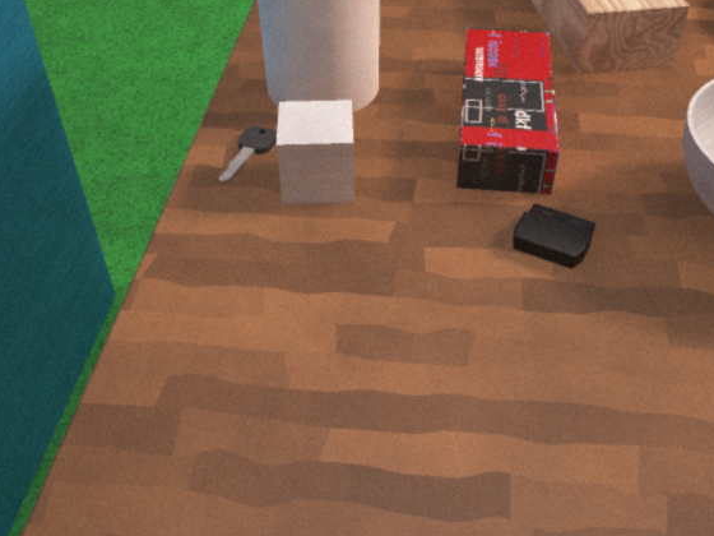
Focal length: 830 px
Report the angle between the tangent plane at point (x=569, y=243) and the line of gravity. 88 deg
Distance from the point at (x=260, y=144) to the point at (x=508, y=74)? 5.3 in
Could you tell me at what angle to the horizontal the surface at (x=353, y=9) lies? 90 deg
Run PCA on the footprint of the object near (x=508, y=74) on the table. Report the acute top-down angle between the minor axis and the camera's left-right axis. 8 deg
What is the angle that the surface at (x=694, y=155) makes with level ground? 85 deg
